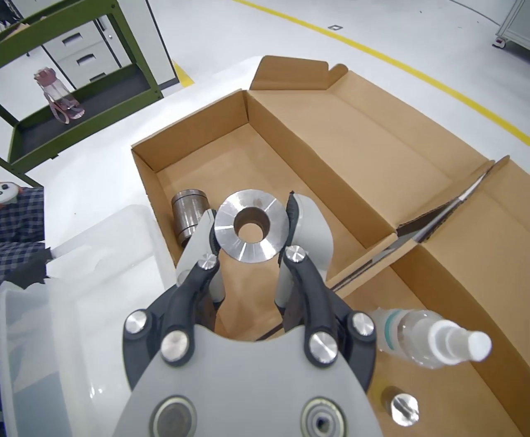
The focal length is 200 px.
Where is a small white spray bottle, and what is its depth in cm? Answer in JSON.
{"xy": [422, 337], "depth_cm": 11.7}
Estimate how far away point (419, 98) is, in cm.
123.2
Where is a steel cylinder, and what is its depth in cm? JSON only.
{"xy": [189, 209], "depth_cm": 26.0}
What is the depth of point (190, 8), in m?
2.658
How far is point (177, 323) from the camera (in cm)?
6.3
